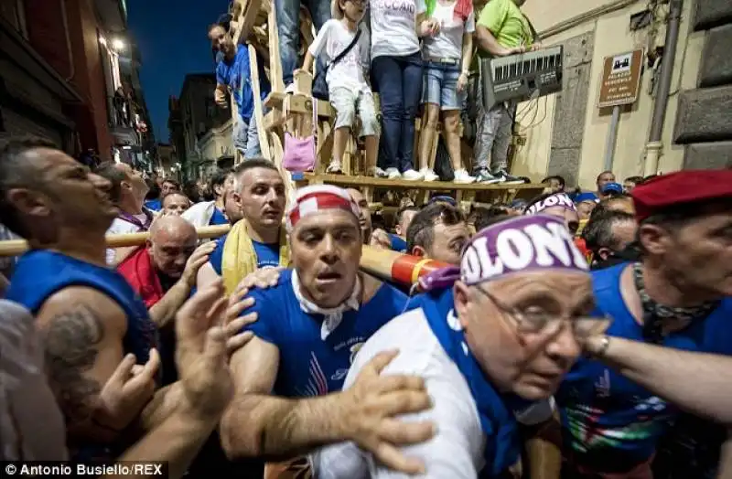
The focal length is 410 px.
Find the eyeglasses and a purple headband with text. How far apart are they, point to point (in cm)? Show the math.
Eyeglasses: at (550, 321), depth ≈ 54.3 cm
Purple headband with text: at (511, 252), depth ≈ 56.3 cm
Gap in the image plane ≈ 10.1 cm
Depth gap = 56.3 - 54.3 = 2.0 cm
Total distance = √(gap in the image plane² + depth gap²) = √(10.1² + 2.0²) = 10.3 cm
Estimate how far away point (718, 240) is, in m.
0.610
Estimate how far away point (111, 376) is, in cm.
58.5
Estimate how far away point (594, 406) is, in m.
0.700
